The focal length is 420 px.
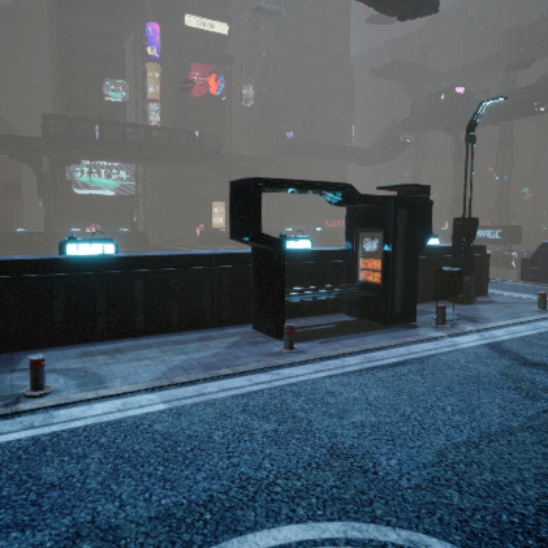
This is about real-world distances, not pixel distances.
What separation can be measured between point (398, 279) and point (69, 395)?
28.7 ft

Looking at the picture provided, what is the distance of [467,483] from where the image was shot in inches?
190

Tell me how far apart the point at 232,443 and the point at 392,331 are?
7081 millimetres

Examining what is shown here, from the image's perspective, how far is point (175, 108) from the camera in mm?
63792

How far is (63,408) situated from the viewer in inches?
238

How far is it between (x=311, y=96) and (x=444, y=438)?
7721cm

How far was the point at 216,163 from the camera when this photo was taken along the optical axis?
56.3 metres

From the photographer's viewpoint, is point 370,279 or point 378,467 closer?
point 378,467

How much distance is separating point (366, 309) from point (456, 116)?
54629 mm

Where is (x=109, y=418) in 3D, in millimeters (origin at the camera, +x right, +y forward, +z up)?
(-2345, 5765, -2051)

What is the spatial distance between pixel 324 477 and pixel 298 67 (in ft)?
261

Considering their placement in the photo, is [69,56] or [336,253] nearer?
[336,253]

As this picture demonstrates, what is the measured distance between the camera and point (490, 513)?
4360mm

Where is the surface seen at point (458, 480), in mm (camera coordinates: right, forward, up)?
(1957, 4860, -2221)

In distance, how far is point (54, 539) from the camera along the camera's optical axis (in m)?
3.52

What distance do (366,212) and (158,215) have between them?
6095cm

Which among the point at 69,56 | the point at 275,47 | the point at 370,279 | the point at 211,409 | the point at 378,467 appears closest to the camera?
the point at 378,467

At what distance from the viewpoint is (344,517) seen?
13.5ft

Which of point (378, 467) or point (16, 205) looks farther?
point (16, 205)

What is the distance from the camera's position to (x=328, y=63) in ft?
251

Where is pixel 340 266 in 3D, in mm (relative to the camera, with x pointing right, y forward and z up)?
(2006, 13348, 269)

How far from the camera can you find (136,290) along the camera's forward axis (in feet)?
32.2

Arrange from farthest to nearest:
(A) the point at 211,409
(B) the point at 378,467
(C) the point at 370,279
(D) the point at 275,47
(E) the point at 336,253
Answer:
(D) the point at 275,47, (E) the point at 336,253, (C) the point at 370,279, (A) the point at 211,409, (B) the point at 378,467
